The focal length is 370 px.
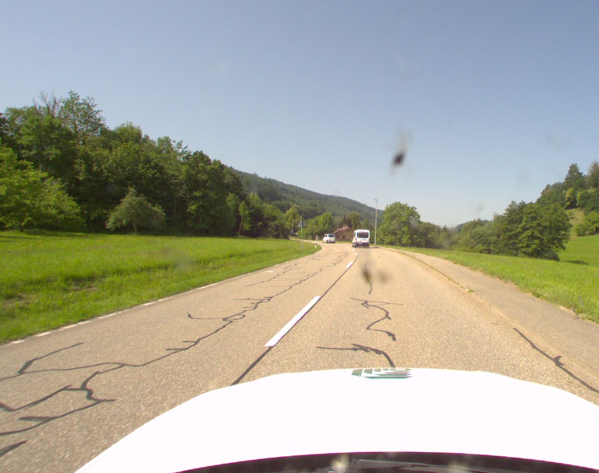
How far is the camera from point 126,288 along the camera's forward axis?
1051 cm

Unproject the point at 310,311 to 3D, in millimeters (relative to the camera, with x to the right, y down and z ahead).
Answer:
(283, 1463, 7383)

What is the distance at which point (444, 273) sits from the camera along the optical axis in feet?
40.9

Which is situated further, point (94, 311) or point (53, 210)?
point (53, 210)

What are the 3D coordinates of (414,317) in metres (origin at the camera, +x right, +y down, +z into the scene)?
(2.11, 1.45, 6.37)

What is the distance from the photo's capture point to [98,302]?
898cm

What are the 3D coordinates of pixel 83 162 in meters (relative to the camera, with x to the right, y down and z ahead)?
(-29.27, -10.41, 59.03)

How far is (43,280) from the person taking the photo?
9.72 m

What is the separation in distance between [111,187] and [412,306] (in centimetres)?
6049

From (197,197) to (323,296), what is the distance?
62.3m

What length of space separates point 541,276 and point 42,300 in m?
12.3

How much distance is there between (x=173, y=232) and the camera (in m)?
65.0

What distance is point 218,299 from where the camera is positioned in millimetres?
9227

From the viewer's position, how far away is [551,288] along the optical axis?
7.97 metres

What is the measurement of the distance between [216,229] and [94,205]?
19.6 m

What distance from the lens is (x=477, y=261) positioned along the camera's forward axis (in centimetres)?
1527

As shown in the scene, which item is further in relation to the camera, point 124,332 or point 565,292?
point 565,292

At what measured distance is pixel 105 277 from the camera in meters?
11.4

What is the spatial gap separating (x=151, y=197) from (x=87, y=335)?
61.9 metres

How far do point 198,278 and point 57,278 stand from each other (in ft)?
12.6

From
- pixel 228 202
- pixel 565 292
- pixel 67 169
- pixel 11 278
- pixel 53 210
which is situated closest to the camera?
pixel 565 292

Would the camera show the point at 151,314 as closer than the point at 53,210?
Yes

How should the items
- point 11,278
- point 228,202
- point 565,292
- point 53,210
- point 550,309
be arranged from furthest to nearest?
point 228,202 > point 53,210 > point 11,278 > point 565,292 > point 550,309
